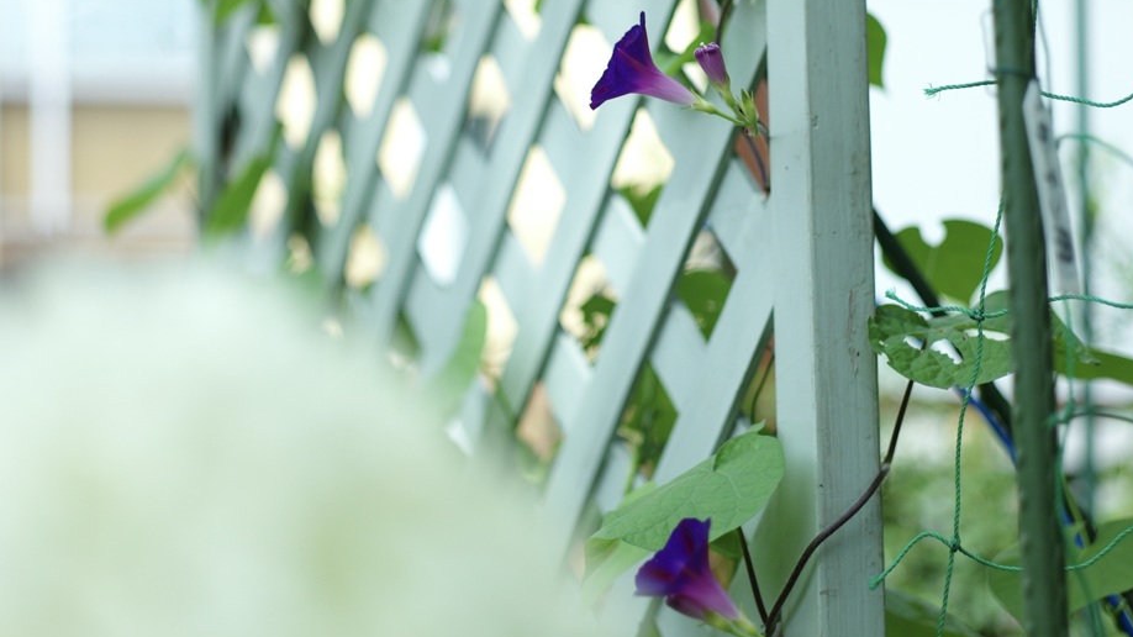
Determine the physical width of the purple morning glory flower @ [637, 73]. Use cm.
about 5.1 centimeters
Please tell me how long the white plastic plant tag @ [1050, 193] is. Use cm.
about 10.6 centimeters
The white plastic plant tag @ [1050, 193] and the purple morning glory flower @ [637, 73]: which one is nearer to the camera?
the white plastic plant tag
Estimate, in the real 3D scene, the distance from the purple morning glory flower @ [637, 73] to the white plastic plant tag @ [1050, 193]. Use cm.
about 26.6 centimeters
